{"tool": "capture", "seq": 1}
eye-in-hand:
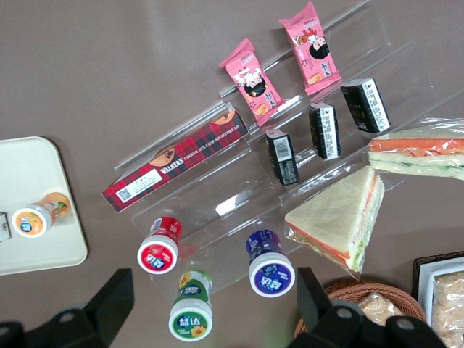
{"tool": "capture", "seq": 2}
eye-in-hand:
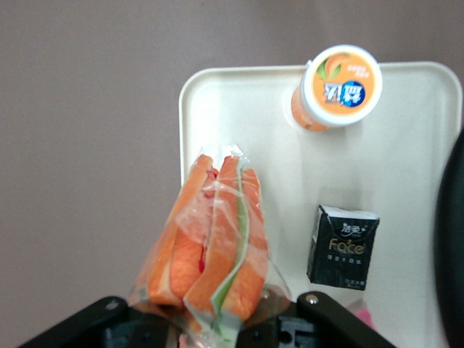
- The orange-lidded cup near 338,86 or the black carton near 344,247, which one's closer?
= orange-lidded cup
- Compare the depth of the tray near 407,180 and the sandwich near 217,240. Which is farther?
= tray
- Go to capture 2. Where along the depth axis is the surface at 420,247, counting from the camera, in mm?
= 280
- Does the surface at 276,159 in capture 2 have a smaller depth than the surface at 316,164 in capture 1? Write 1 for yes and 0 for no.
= 1
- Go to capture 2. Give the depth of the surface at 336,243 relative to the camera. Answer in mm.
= 255
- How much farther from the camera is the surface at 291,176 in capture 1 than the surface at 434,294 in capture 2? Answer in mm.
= 112
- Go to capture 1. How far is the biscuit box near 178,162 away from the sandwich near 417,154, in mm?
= 315
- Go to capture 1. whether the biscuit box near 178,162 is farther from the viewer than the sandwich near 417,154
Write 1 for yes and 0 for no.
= 1
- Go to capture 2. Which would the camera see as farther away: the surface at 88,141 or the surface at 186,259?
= surface at 88,141
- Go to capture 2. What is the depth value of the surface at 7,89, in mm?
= 295
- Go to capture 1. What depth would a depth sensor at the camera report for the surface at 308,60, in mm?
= 423
